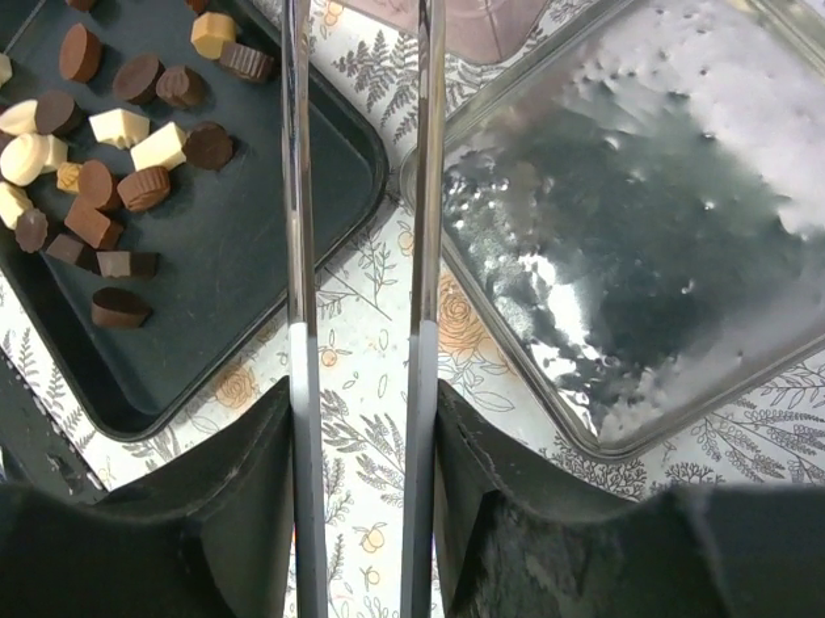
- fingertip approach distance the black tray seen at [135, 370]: 12.7cm
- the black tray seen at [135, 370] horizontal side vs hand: Left
